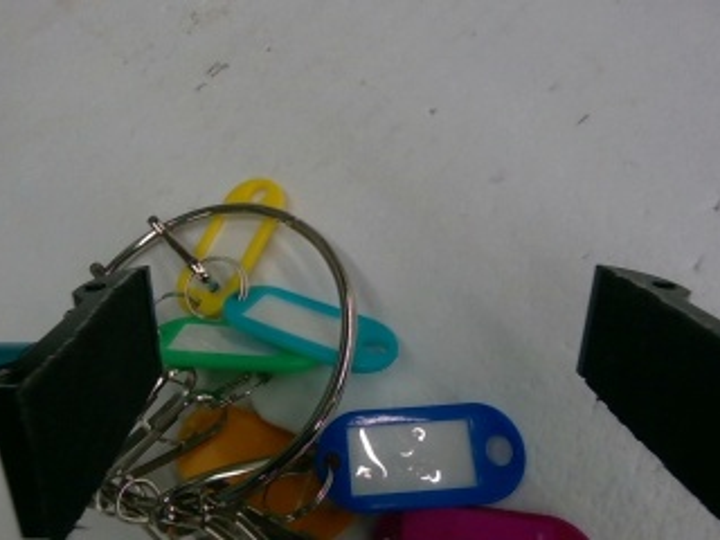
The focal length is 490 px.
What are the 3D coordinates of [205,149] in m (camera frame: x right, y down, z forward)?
(-0.053, -0.042, 0.165)

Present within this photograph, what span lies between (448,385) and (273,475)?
0.048 meters

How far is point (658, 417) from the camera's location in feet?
0.263

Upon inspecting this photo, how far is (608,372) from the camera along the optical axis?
91 mm

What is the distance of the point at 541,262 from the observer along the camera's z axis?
13.6 cm

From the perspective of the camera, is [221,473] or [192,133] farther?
[192,133]

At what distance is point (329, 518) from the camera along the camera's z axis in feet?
0.377

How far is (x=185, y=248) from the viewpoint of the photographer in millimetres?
151

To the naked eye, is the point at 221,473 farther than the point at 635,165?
No

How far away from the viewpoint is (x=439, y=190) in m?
0.149

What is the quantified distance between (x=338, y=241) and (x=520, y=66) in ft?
0.279

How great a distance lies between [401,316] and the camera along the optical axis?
134 mm

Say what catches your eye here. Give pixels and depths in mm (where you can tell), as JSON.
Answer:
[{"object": "green tag", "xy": [223, 349], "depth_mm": 133}, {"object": "blue tag", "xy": [426, 448], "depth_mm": 112}, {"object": "ring", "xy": [340, 295]}, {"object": "teal tag", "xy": [313, 327], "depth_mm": 133}, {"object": "yellow tag", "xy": [244, 230], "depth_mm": 150}]

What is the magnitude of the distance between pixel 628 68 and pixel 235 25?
0.140 meters

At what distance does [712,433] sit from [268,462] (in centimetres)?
8.8

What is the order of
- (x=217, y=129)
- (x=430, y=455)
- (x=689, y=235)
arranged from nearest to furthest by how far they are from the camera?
(x=430, y=455) → (x=689, y=235) → (x=217, y=129)

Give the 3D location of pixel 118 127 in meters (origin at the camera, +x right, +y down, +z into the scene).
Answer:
(-0.090, -0.053, 0.175)

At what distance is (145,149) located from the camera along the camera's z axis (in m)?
0.169
